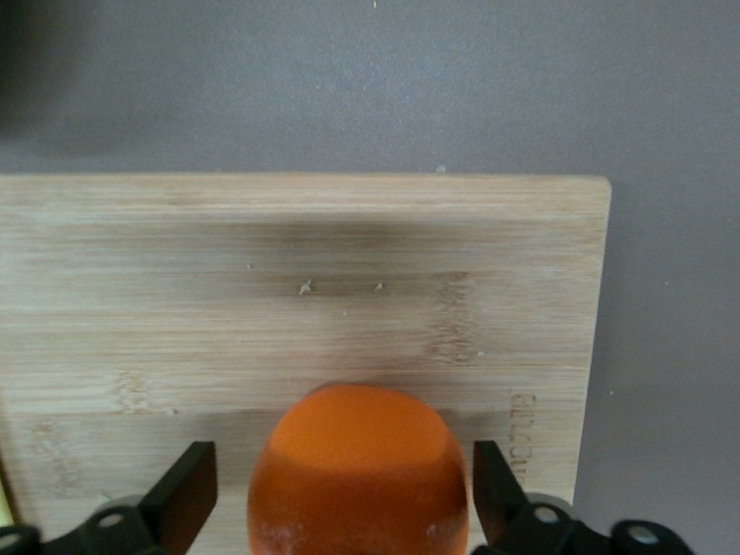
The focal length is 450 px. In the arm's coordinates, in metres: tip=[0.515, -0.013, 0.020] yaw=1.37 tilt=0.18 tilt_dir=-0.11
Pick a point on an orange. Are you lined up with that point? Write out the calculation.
Orange: at (360, 474)
Where the gripper would land: (345, 451)
Offset right in the picture ≈ 0.006 m
Offset up in the picture ≈ 0.016 m, ignoring height (the point only appears below the landing spot because of the viewpoint)
Picture right, in the arm's axes = (cos(yaw), sin(yaw)) = (cos(1.37), sin(1.37)) = (0.199, 0.980)
Picture up, in the arm's axes = (-sin(yaw), cos(yaw)) = (-0.980, 0.199)
Move = offset right × picture right + offset up × picture up = 0.006 × (0.199, 0.980) + 0.016 × (-0.980, 0.199) = (-0.014, 0.009) m
Target = tip + move = (0.515, -0.013) + (-0.014, 0.009) = (0.501, -0.004) m
Length of the move = √((-0.014)² + 0.009²) = 0.017 m
Lined up (within 0.02 m)? 0.017 < 0.02, so yes
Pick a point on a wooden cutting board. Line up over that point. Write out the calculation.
Wooden cutting board: at (301, 267)
Where the gripper would land: (345, 451)
Offset right in the picture ≈ -0.014 m
Offset up in the picture ≈ 0.065 m
Picture right, in the arm's axes = (cos(yaw), sin(yaw)) = (cos(1.37), sin(1.37)) = (0.199, 0.980)
Picture up, in the arm's axes = (-sin(yaw), cos(yaw)) = (-0.980, 0.199)
Move = offset right × picture right + offset up × picture up = -0.014 × (0.199, 0.980) + 0.065 × (-0.980, 0.199) = (-0.066, -0.001) m
Target = tip + move = (0.515, -0.013) + (-0.066, -0.001) = (0.449, -0.014) m
Length of the move = √((-0.066)² + (-0.001)²) = 0.066 m
Lined up to begin with (within 0.02 m)? 0.066 ≥ 0.02, so no
